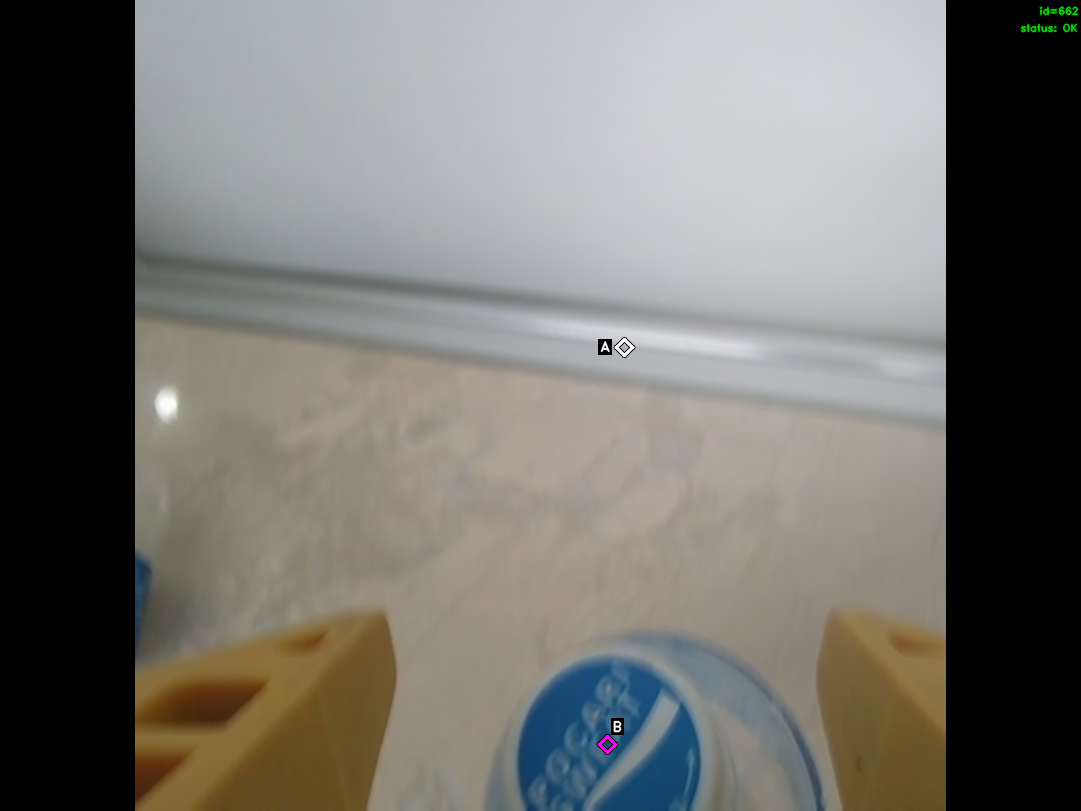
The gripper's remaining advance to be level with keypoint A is ten inches.
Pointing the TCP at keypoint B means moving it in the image down.
